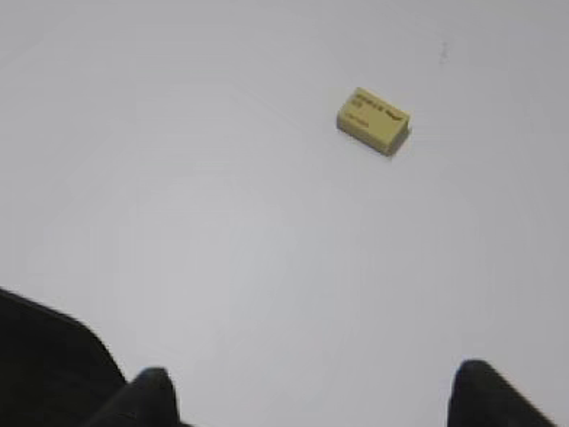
Sanity check: how long is the eraser really (metres)? Return JSON.
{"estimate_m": 0.035}
With the gripper opened to 0.01 m, will the eraser fit between the fingers? Return JSON.
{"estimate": false}
